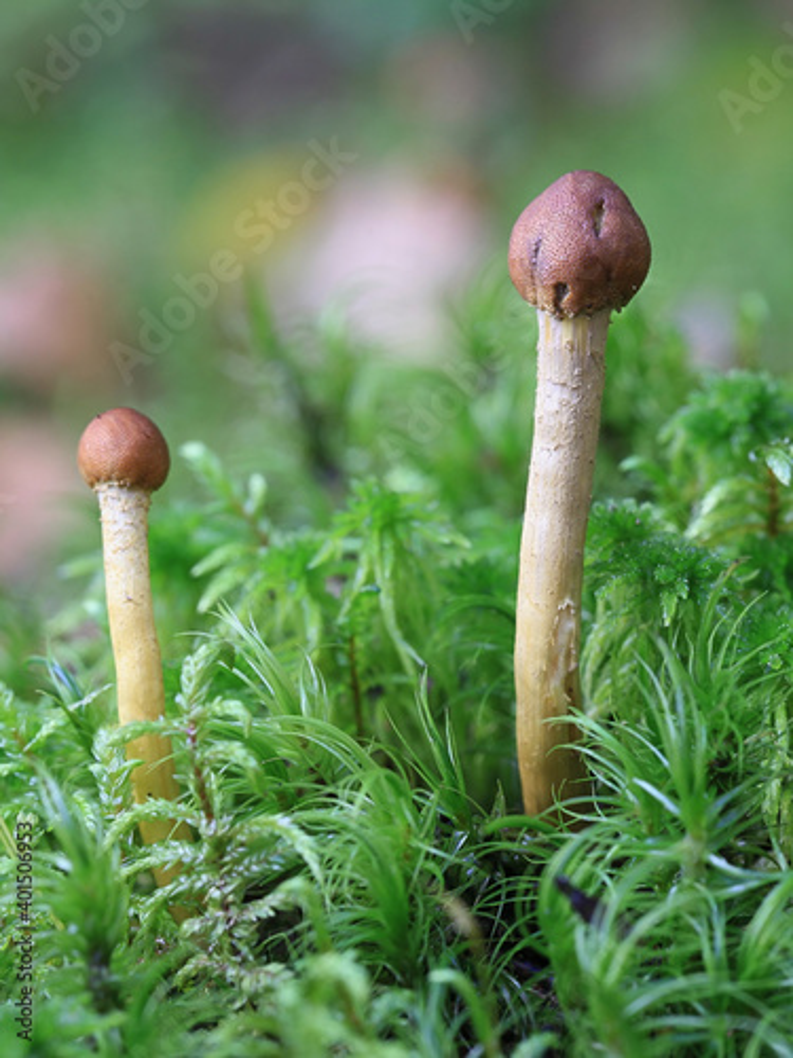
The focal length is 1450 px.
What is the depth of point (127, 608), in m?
0.122
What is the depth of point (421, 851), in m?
0.109
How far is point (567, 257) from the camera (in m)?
0.106
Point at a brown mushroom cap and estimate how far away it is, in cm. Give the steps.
Position in the image: (578, 248)
Edges: (546, 312), (612, 180)
Size in pixels = √((612 − 546)² + (312 − 180)²) = 148 px
Real size ≈ 1.1 cm
Depth = focal length × real size ÷ size in pixels = 1450 × 1.1 ÷ 148 = 10.8 cm
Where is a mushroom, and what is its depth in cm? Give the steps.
Position in the image: (574, 324)
Edges: (536, 813), (586, 172)
Size in pixels = √((586 − 536)² + (813 − 172)²) = 643 px
Real size ≈ 4.9 cm
Depth = focal length × real size ÷ size in pixels = 1450 × 4.9 ÷ 643 = 11.0 cm
